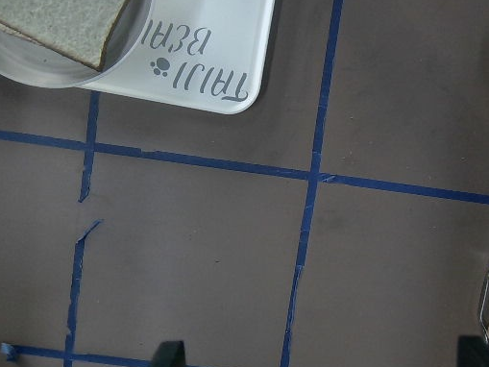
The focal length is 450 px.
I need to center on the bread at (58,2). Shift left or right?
Left.
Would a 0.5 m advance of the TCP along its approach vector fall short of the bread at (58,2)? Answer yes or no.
No.
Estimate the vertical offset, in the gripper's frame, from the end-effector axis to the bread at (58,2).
Up by 0.204 m.
